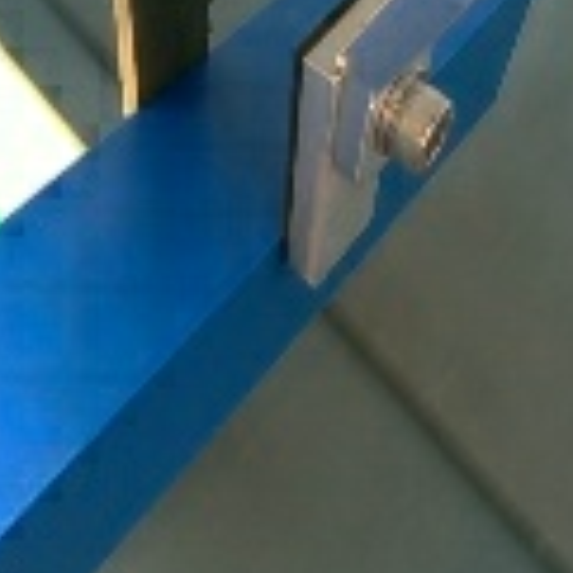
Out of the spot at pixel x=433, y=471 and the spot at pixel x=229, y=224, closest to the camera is the spot at pixel x=229, y=224.
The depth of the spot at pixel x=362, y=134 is 12 cm.
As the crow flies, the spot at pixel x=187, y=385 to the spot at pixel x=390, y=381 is 29 cm.
